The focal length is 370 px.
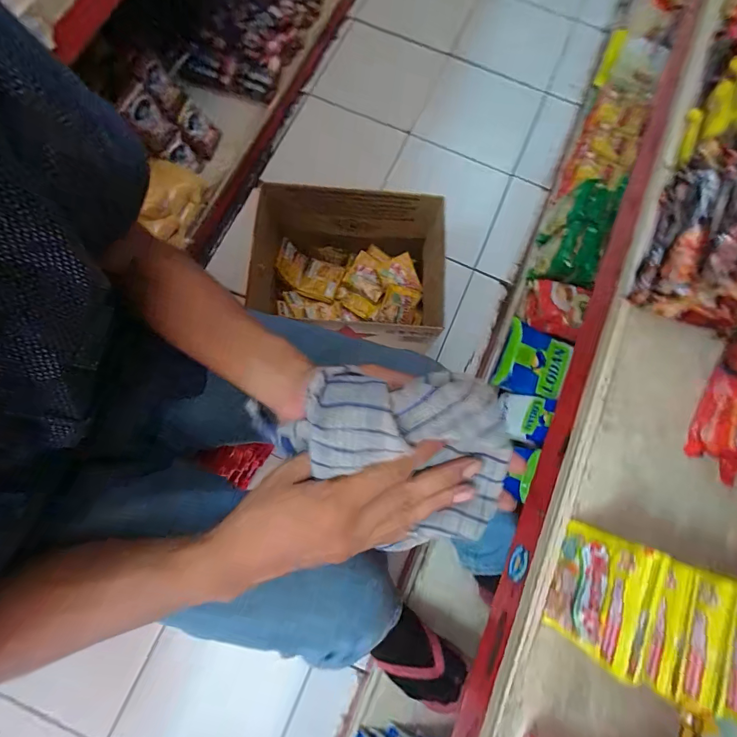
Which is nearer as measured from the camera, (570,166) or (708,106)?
(708,106)

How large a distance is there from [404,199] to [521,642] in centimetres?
62.3

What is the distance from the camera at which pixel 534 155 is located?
1.175 meters

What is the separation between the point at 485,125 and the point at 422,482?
129.5cm

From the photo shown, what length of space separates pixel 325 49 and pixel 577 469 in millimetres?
1208

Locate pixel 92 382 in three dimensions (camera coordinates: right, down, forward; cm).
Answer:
(-27.2, 1.3, 36.1)

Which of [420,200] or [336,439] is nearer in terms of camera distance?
[336,439]

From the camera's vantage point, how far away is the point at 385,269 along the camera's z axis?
764 millimetres

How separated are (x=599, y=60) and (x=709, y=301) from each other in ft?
3.259

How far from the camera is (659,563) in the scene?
26.4cm

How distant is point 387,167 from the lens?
1.143 metres

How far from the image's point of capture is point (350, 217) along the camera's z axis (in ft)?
2.267

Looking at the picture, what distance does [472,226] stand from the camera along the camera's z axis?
1.186 m

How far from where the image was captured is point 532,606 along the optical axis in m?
0.317

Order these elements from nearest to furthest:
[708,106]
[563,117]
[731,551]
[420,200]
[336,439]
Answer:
[336,439], [731,551], [708,106], [420,200], [563,117]

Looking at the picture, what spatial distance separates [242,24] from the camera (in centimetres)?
86.0

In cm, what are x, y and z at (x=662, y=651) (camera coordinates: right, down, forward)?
(20.8, 20.0, 25.9)

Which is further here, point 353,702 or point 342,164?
point 342,164

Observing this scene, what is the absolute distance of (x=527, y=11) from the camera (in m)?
1.108

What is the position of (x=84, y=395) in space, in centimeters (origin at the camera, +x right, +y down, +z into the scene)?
(-27.7, 2.6, 35.9)

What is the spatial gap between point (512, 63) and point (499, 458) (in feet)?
4.523

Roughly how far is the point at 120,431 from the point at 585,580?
0.450 metres

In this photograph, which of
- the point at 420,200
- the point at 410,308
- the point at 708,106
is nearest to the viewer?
the point at 708,106
